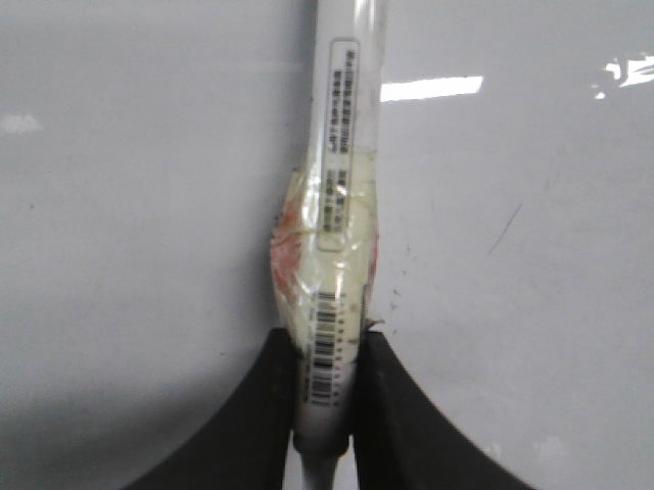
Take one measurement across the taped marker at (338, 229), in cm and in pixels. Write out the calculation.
Actual size ≈ 2.1 cm
Edges: (277, 225), (377, 232)
Apparent size = √((377 − 277)² + (232 − 225)²) = 100 px
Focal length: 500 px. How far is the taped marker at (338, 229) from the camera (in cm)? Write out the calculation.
Distance = focal length × actual size / apparent size = 500 × 2.1 / 100 = 10.5 cm
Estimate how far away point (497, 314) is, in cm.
15.3
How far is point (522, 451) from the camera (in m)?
0.167
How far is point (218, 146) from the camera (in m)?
0.132
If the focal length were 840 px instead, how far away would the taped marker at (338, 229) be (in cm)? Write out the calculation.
Distance = focal length × actual size / apparent size = 840 × 2.1 / 100 = 17.6 cm
